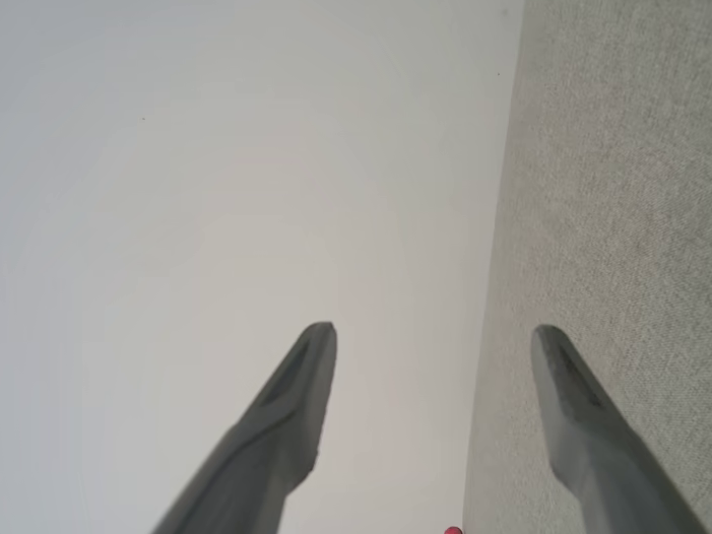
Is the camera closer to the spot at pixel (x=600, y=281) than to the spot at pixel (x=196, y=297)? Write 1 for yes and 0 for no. 1
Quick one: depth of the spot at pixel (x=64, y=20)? 538 mm
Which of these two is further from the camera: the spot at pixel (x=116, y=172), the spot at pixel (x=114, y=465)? the spot at pixel (x=114, y=465)
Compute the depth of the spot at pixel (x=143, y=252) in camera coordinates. 658 mm
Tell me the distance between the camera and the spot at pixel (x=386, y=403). 739 mm
